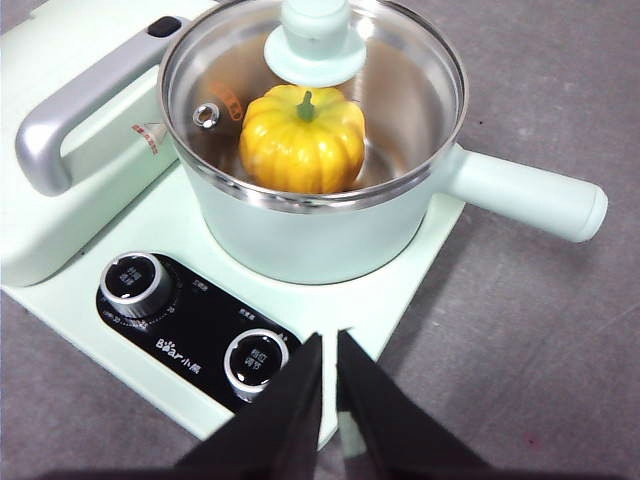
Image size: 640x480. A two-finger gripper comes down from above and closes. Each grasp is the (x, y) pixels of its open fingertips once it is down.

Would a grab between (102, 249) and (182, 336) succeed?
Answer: Yes

